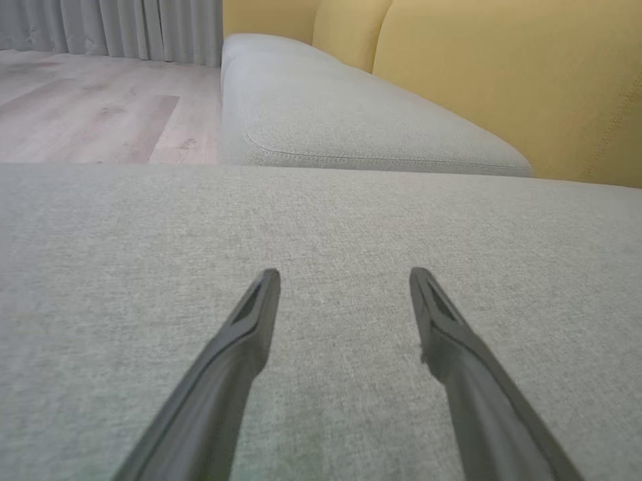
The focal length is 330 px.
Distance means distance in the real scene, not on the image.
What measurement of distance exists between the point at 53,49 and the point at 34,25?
0.640 feet

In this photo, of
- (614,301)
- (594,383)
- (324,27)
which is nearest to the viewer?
(594,383)

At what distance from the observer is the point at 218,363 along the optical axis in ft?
0.232

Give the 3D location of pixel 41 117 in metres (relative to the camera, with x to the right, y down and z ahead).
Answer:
(-1.200, -0.528, 1.458)

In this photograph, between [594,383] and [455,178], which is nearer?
[594,383]

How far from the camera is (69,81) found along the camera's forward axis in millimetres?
2044

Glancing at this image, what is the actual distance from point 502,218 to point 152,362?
241 millimetres

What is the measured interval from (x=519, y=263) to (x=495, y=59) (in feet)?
2.564

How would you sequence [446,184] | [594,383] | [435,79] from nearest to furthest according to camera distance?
[594,383] → [446,184] → [435,79]

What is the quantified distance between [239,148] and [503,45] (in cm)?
66.5

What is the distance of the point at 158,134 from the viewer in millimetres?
1434

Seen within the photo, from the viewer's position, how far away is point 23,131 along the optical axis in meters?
1.309

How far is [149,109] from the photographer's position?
172.6 cm

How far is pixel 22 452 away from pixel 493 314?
177mm

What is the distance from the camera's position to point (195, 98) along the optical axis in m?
2.044

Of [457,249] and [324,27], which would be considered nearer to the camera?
[457,249]

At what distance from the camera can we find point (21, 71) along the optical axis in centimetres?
216.5

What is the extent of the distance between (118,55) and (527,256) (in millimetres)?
3762

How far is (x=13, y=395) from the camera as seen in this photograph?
0.332 ft

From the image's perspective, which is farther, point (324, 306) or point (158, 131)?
point (158, 131)

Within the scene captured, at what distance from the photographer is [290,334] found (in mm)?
130

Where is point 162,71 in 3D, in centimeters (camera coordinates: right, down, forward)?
(-122.1, -130.3, 262.1)

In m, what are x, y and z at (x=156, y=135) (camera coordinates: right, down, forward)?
(-0.688, -0.443, 1.429)
